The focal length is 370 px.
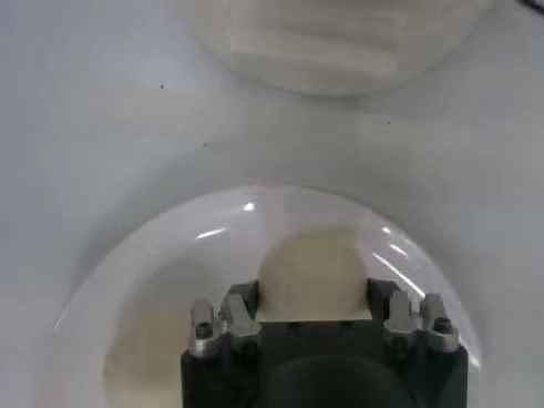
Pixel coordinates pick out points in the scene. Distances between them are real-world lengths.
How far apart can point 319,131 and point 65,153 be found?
20.5 cm

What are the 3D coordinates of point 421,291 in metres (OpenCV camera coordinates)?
(0.118, 0.069, 0.280)

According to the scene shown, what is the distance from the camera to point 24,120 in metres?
0.31

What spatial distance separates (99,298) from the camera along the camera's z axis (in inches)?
10.64

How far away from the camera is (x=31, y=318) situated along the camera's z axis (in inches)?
11.43

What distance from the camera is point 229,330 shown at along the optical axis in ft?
0.50

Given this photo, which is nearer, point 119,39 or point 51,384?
point 51,384

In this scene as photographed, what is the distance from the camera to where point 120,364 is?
0.27 meters

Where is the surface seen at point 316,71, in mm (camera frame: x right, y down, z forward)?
(36, -107, 297)

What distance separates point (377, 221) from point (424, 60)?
14.7 cm

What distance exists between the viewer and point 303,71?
0.974ft

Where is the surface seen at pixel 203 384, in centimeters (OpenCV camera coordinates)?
(-2.4, 6.4, 13.3)

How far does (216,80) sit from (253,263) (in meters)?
0.16

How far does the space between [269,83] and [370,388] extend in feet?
0.85

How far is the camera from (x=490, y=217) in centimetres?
30.7

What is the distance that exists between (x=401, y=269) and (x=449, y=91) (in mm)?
171

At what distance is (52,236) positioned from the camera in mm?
298

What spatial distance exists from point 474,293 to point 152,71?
1.083 feet

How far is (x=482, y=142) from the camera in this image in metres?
0.32
